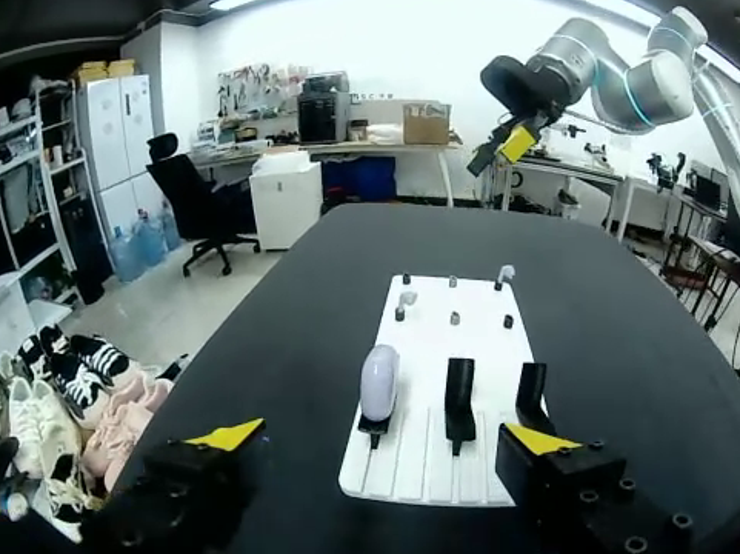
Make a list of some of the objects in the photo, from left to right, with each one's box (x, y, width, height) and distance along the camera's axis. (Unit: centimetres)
- blue water bottle: [109, 226, 36, 57]; 207.7 cm
- blue water bottle: [134, 209, 32, 59]; 223.7 cm
- pink sneaker: [140, 379, 34, 33]; 46.4 cm
- black office chair: [146, 134, 116, 143]; 193.3 cm
- blue water bottle: [160, 202, 22, 50]; 254.4 cm
- white cabinet: [249, 163, 74, 86]; 215.0 cm
- white plastic board: [338, 275, 196, 231]; 35.3 cm
- light purple oval object: [360, 345, 40, 77]; 21.1 cm
- cardboard box: [403, 103, 48, 42]; 215.3 cm

